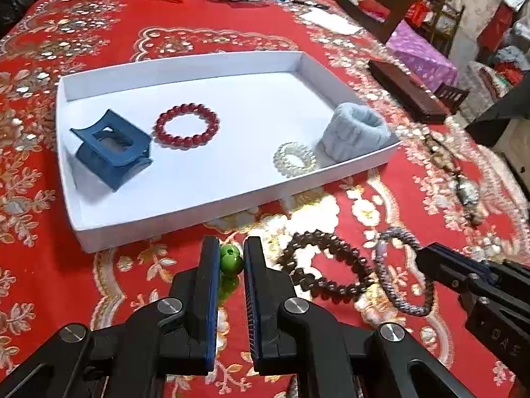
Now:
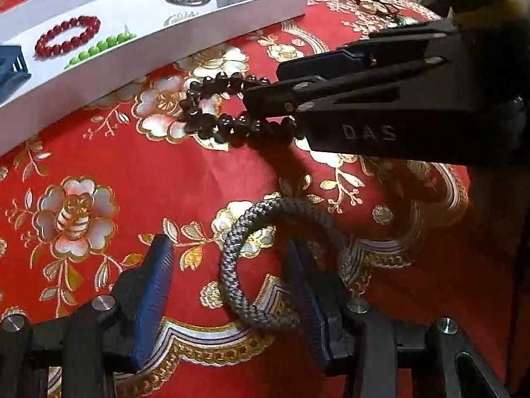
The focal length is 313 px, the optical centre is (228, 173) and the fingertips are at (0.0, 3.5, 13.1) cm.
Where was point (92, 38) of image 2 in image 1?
[211, 140]
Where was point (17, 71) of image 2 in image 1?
[143, 157]
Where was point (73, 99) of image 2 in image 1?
[196, 218]
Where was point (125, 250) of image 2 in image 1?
[231, 360]
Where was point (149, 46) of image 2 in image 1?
[269, 192]
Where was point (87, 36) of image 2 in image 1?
[207, 136]
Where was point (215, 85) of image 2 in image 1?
[311, 240]
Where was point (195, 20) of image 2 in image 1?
[310, 175]
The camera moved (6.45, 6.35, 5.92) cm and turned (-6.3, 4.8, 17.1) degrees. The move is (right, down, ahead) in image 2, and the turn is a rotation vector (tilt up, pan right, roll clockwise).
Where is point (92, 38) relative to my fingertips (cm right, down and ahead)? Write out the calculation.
In image 1: (211, 140)
Lens distortion: too large to triangulate
Depth by eye ~ 24.4 cm
Right of the camera ~ -12.2 cm
Down from the camera ~ -12.2 cm
From the fingertips = (right, down, depth) - fingertips = (-12.2, -12.2, 24.4) - (0.0, 3.5, 13.1) = (-12.2, -15.7, 11.3) cm
Is that point where the fingertips would close? no
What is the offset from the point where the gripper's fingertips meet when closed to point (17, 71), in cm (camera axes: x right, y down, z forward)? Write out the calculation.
In image 1: (143, 157)
Lens distortion: too large to triangulate
Depth by eye ~ 19.9 cm
Right of the camera ~ -16.8 cm
Down from the camera ~ -8.2 cm
From the fingertips = (right, down, depth) - fingertips = (-16.8, -8.2, 19.9) - (0.0, 3.5, 13.1) = (-16.8, -11.7, 6.8) cm
Is that point where the fingertips would close? no
